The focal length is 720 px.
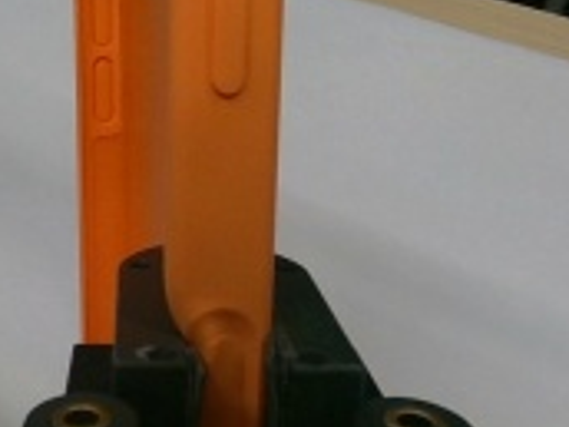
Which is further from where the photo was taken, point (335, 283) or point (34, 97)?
point (34, 97)

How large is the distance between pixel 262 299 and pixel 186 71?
25 mm

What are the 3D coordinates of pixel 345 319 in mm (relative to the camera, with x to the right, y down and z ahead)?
(17, 31, 215)

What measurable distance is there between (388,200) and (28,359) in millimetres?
135

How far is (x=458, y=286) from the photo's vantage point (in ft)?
0.767

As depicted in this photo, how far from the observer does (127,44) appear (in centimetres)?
11.4

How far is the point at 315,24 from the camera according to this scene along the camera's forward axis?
0.352 m

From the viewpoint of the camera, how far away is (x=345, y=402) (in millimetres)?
74

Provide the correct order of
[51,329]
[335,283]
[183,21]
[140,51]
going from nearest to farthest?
1. [183,21]
2. [140,51]
3. [51,329]
4. [335,283]

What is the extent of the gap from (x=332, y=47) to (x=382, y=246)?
0.418 ft

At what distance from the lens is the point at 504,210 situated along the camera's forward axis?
26.6 centimetres

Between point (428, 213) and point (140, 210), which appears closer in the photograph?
point (140, 210)

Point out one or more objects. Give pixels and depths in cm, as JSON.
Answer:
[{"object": "case wall", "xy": [203, 104], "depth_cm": 7.1}]

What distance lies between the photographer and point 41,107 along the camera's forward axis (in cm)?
27.0

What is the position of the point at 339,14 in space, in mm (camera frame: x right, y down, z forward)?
(24, -95, 363)

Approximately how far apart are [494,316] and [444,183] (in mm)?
61

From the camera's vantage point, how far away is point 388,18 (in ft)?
1.198

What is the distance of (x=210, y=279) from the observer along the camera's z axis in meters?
0.075
